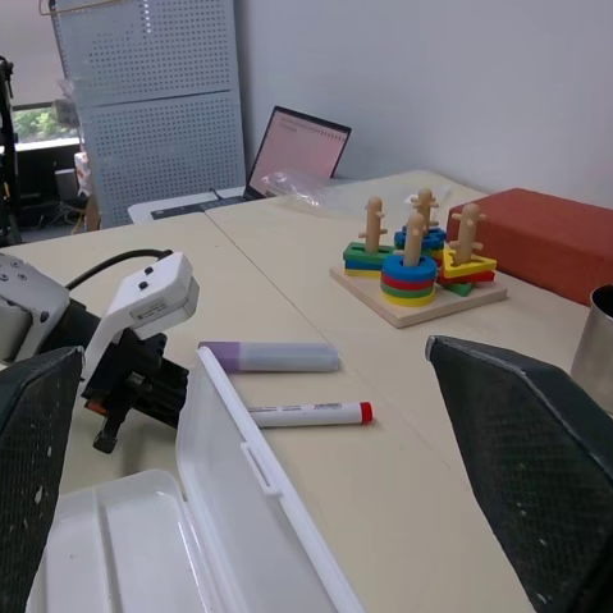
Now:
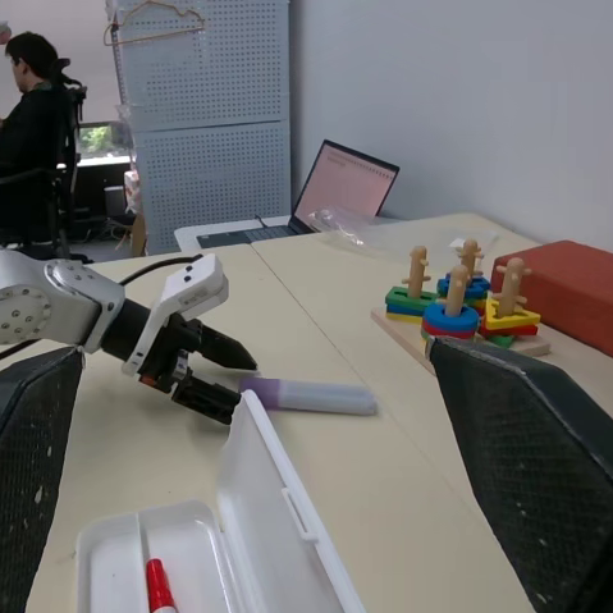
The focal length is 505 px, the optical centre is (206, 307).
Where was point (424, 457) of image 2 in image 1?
[390, 408]
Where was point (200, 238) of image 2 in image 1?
[154, 213]
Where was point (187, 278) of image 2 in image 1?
moved
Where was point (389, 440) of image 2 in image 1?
[354, 394]
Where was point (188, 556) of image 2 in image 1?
[151, 528]
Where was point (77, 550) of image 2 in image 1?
hidden
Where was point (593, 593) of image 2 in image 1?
on the gripper
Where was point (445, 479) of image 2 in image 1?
[412, 427]
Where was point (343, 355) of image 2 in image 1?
[303, 314]
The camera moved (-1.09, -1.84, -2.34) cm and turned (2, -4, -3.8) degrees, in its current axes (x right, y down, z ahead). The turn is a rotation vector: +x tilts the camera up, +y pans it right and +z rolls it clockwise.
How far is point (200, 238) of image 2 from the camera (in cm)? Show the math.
Same point in image 1: (154, 213)
Lens distortion: small
Corrected for the turn = (154, 213) rotated by (-2, 4, 3.8) degrees = (195, 229)
Disparity in y = 229 - 238 = -9 px, too small to triangulate
Depth by eye ~ 134.8 cm
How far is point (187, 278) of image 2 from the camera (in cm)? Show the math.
Same point in image 1: it moved, so can't triangulate
Depth by eye ~ 40.2 cm
